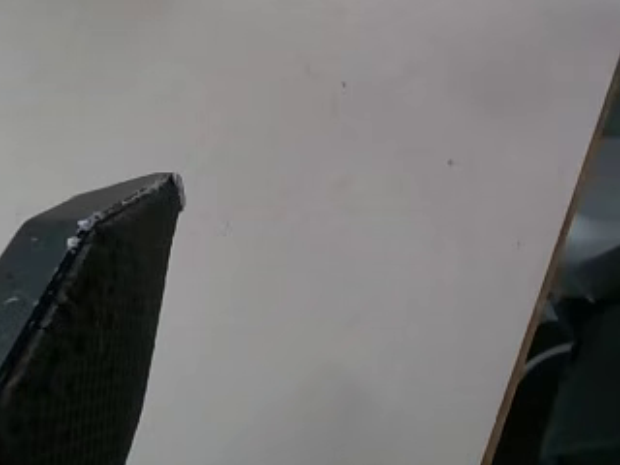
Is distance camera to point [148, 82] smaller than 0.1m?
No
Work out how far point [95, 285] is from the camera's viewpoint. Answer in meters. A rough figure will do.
0.07m or so.
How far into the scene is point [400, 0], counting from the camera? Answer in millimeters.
182mm, roughly.
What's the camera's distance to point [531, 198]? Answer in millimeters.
Estimated at 177mm.
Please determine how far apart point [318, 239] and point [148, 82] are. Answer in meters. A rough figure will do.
0.04m or so.
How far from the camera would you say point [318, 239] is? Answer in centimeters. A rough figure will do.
15cm from the camera.
